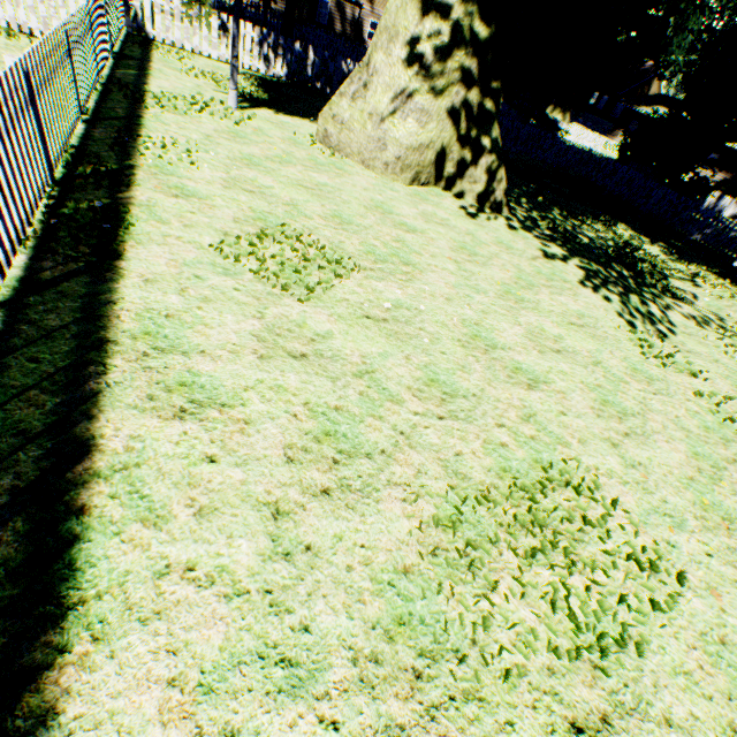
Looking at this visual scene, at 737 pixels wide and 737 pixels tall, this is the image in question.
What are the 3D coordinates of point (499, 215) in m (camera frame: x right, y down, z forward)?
(3.56, -4.16, 10.05)

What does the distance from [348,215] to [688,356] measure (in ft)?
23.1

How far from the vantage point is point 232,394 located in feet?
10.7

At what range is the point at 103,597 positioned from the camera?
205 cm

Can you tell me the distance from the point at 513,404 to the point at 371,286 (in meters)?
2.51

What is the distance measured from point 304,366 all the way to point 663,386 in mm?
5795

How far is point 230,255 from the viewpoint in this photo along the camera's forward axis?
478cm

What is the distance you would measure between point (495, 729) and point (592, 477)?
8.23 ft

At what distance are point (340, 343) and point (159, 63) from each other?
38.4ft

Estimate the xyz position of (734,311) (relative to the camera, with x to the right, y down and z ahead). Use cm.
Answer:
(1074, -167, 1083)

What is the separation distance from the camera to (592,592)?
2977 millimetres

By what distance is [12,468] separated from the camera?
2.35 metres

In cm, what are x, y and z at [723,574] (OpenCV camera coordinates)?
(340, 197, 353)

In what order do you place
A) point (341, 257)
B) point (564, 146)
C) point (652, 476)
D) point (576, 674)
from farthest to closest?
point (564, 146) > point (341, 257) > point (652, 476) > point (576, 674)

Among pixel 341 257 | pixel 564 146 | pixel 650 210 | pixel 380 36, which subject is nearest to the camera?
pixel 341 257

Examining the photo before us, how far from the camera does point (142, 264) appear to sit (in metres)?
4.12

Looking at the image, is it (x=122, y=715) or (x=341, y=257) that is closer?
(x=122, y=715)

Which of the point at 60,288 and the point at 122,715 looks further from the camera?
the point at 60,288

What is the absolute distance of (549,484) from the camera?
12.0 feet

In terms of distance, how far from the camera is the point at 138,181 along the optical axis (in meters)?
5.39

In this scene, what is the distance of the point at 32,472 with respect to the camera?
2371mm

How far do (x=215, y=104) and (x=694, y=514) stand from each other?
11944mm

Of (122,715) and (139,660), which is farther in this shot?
(139,660)
